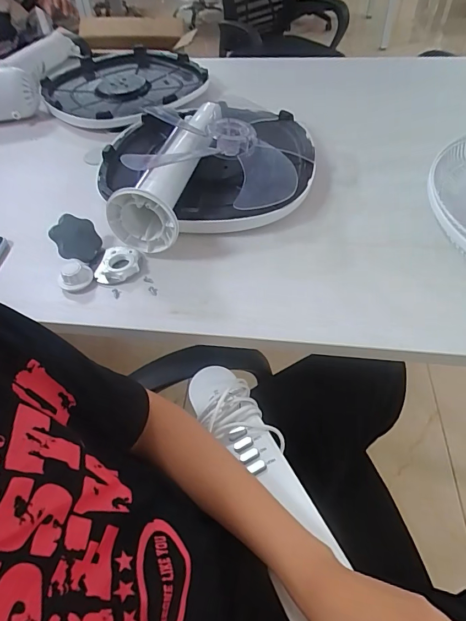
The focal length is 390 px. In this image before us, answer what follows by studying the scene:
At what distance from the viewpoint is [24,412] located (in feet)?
0.900

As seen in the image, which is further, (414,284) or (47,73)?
(47,73)

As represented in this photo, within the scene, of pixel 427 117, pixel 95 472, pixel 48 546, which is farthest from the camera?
pixel 427 117

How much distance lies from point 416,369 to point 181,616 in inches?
43.18

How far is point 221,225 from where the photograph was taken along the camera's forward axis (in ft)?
2.063

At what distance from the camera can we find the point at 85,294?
581 millimetres

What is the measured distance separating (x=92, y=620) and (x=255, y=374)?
1.432 feet

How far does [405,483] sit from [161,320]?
0.966m

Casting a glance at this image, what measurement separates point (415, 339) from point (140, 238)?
0.414 metres

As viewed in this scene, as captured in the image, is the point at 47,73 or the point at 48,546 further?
the point at 47,73

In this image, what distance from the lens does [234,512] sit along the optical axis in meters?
0.372

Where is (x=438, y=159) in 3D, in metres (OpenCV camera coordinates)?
(0.336, -0.246, 0.641)

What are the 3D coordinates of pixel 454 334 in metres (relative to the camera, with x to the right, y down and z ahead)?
(0.285, 0.031, 0.507)

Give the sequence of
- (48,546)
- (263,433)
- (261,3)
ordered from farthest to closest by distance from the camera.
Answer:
(261,3), (263,433), (48,546)

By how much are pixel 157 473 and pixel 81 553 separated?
0.120m

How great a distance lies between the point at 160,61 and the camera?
109.4 centimetres

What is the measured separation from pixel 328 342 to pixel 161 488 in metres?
0.266

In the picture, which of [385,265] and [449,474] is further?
[449,474]

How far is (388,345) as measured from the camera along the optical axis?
49.9cm

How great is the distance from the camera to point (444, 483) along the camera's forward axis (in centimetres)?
112.3

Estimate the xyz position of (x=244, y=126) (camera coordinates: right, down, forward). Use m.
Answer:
(0.020, -0.325, 0.694)

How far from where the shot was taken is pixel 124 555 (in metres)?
0.309

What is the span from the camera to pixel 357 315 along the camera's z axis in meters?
0.527
